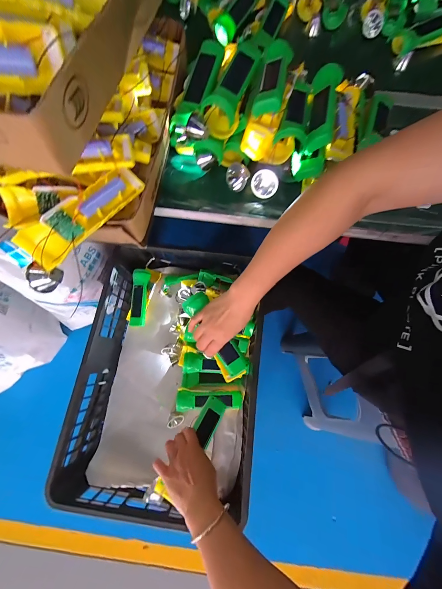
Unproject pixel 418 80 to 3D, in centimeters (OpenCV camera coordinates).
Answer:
(47.7, -51.8, 56.3)

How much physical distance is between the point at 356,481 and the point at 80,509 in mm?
936

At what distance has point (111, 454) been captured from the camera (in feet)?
1.93

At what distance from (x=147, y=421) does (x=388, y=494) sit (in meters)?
0.92

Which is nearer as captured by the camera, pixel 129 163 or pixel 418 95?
pixel 129 163

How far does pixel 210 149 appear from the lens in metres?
0.37

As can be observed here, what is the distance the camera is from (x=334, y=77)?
1.272ft

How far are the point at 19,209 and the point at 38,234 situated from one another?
59 millimetres

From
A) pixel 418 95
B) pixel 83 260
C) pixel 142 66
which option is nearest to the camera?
pixel 142 66

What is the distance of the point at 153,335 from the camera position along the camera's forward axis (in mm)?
664

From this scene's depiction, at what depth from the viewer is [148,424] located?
2.041 ft

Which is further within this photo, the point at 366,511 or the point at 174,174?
the point at 366,511

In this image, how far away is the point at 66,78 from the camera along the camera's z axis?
0.20m

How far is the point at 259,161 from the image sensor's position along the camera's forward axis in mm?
395

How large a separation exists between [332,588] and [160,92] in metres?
1.47

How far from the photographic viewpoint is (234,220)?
0.41 m

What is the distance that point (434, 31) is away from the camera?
0.46 meters

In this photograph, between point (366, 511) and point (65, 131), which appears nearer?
point (65, 131)

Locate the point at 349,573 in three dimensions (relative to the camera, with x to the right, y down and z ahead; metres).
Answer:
(0.440, 0.951, 0.794)

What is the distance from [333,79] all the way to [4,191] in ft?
1.71

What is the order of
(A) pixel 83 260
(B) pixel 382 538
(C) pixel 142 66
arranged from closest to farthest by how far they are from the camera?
(C) pixel 142 66, (A) pixel 83 260, (B) pixel 382 538

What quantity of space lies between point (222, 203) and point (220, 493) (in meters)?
0.63

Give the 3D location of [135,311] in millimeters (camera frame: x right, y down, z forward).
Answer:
(-244, 50, 663)
